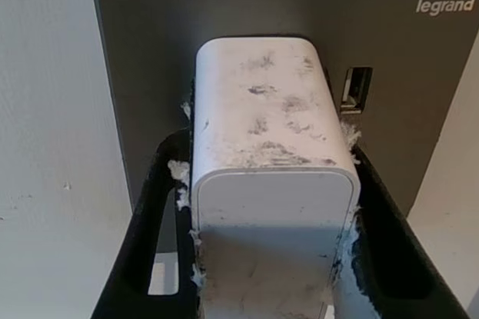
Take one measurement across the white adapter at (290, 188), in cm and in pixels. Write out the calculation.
Actual span ≈ 2.9 cm
Edges: (191, 188), (359, 188)
Apparent span = 359 - 191 = 168 px
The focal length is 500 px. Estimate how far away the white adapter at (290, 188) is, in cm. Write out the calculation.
Distance = focal length × actual span / apparent span = 500 × 2.9 / 168 = 8.6 cm
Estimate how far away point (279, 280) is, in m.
0.103
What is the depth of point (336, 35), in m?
0.107
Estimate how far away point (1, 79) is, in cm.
12.2
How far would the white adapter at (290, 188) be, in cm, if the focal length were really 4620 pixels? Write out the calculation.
Distance = focal length × actual span / apparent span = 4620 × 2.9 / 168 = 79.8 cm
